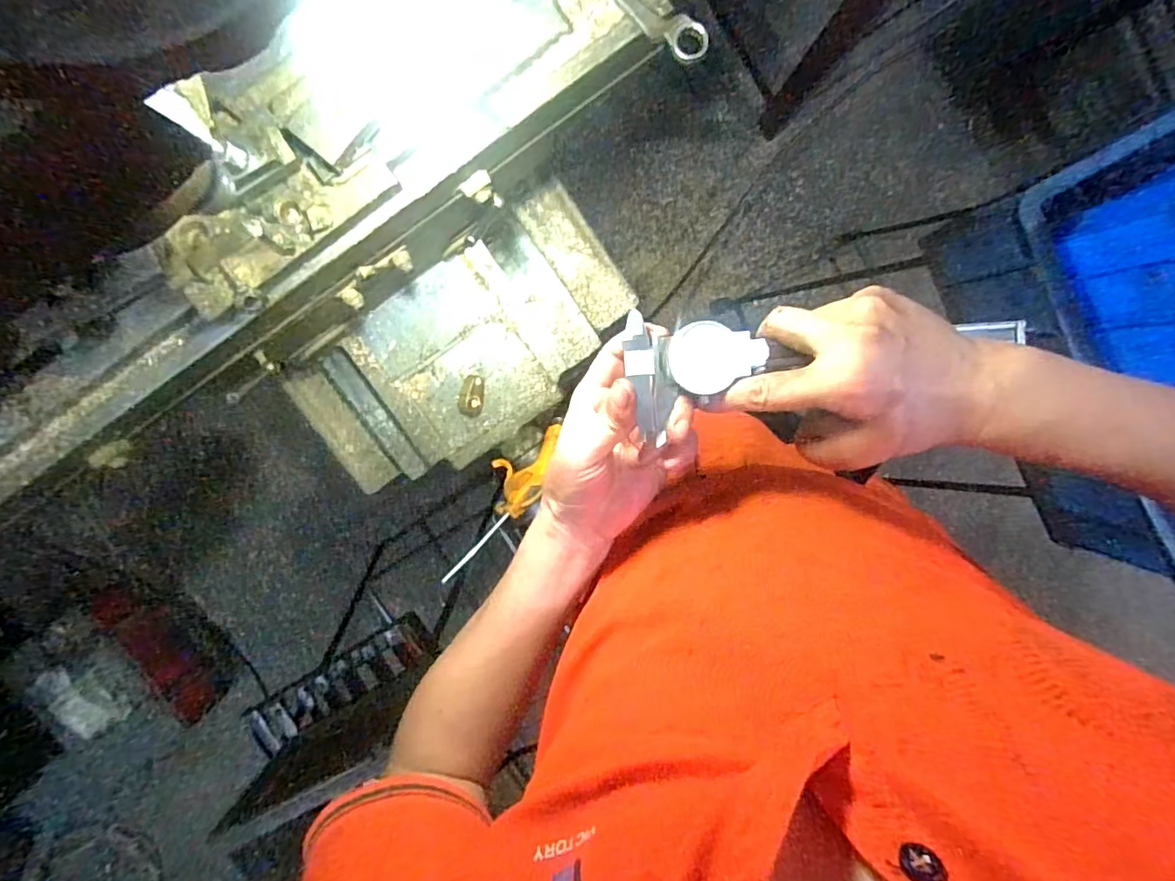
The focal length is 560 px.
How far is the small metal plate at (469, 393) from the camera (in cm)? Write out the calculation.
Edge pixels: (476, 374), (467, 417)
Physical span ~ 4.9 cm
Span in the image = sqrt((476 - 467)**2 + (417 - 374)**2) = 44 px
Distance = focal length * physical span / span in the image = 560 * 4.9 / 44 = 62.4 cm
